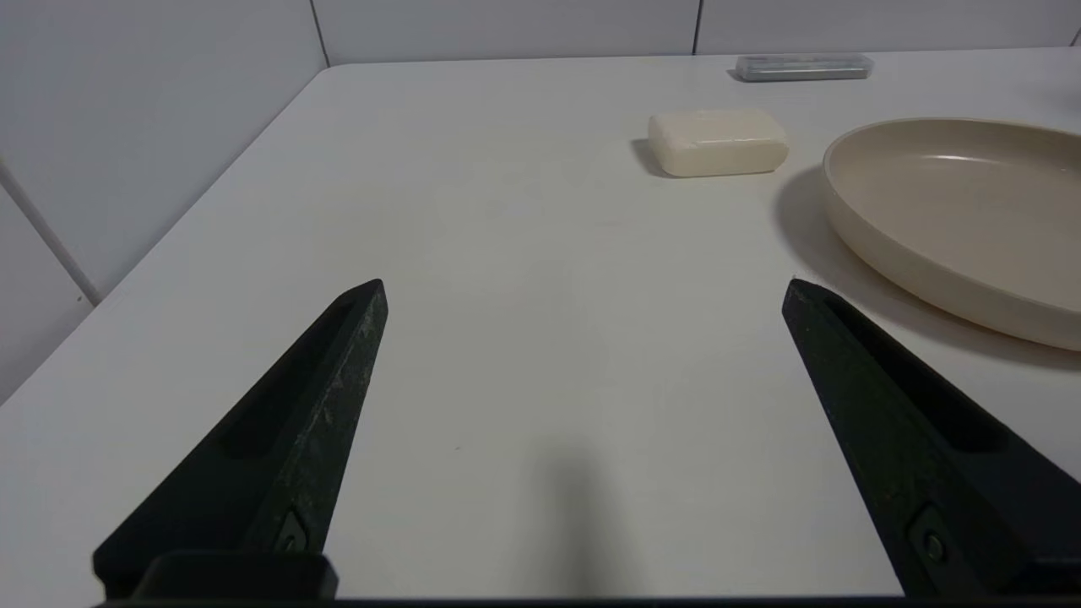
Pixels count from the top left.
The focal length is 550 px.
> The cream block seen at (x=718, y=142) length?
9.5 cm
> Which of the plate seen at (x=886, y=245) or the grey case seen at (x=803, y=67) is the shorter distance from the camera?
the plate
